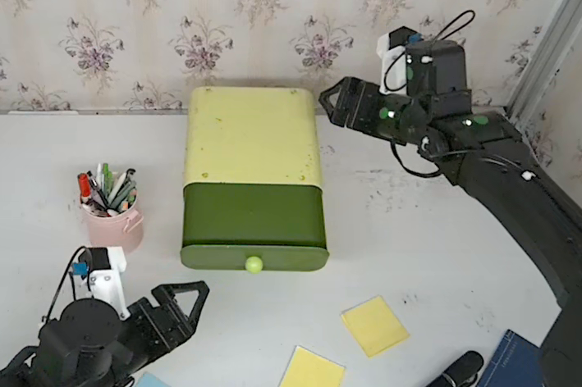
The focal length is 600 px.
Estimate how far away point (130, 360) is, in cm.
63.6
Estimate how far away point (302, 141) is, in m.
0.90
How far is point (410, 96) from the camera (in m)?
0.70
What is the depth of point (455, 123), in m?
0.64
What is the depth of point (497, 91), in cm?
125.9
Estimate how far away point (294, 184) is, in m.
0.84
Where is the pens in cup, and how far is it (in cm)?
(102, 190), 98.4 cm
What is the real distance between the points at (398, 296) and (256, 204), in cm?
29.8
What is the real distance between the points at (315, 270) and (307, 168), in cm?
14.2
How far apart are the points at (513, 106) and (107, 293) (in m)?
0.98
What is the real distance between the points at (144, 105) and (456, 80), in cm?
72.5
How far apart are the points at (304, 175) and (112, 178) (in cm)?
32.4
